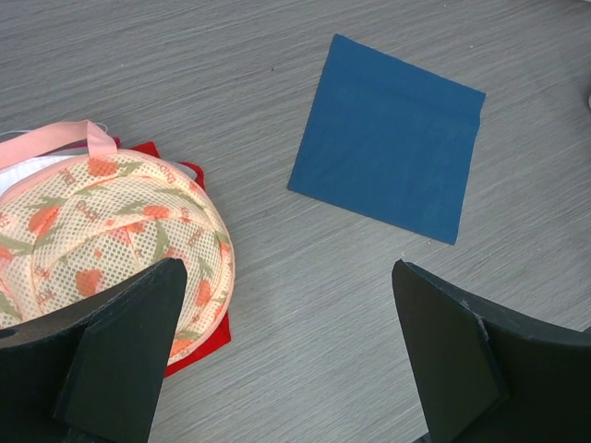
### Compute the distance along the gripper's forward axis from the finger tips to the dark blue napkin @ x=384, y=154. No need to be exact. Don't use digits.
twenty-four centimetres

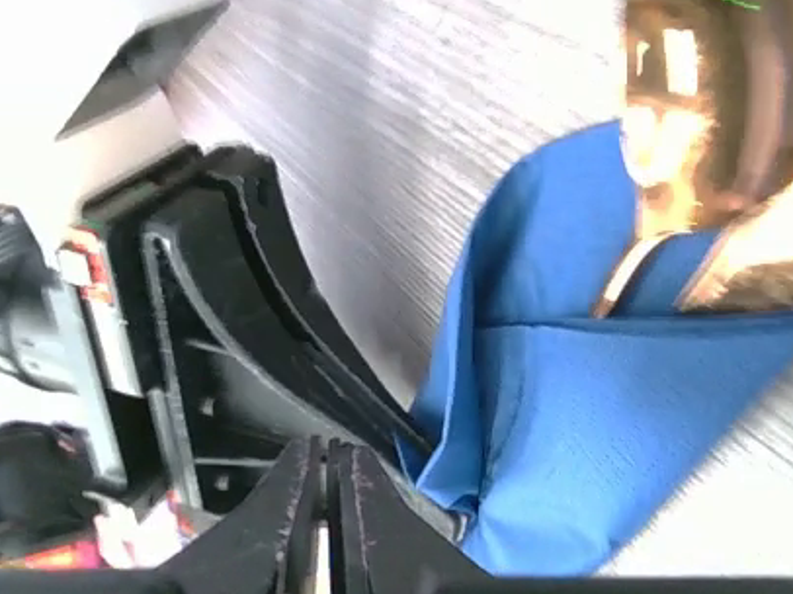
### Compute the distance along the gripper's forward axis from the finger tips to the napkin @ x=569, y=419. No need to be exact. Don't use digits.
two centimetres

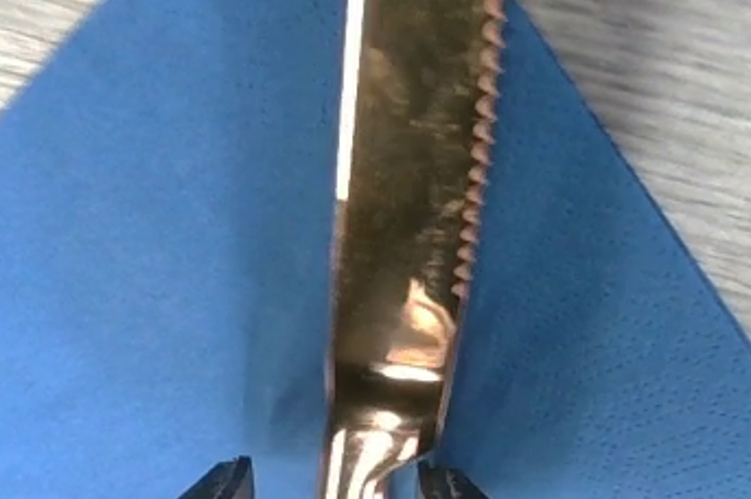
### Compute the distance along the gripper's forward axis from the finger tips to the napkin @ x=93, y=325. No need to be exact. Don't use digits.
two centimetres

